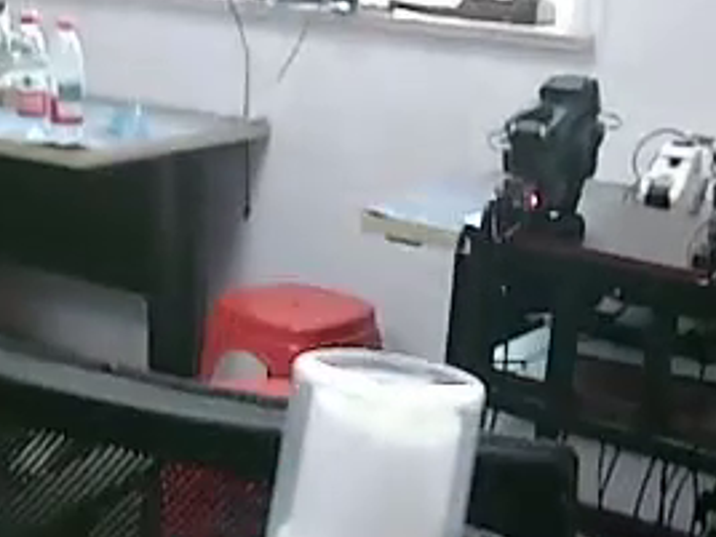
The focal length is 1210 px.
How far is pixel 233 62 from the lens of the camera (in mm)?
2429

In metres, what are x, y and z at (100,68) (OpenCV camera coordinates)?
(-0.537, -0.416, 2.597)

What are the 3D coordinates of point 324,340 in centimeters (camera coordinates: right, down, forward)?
(-5.8, 12.5, 210.0)

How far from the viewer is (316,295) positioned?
2.252m

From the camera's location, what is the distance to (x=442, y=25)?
7.067ft

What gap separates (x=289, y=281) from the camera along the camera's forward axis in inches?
95.41

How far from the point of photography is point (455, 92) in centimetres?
216.7

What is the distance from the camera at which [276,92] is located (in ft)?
7.822

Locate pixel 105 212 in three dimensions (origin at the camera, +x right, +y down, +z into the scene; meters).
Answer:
(-0.487, -0.107, 2.383)

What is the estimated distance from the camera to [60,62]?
8.358 ft

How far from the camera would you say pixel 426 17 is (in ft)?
7.138

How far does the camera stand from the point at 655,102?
6.337 feet
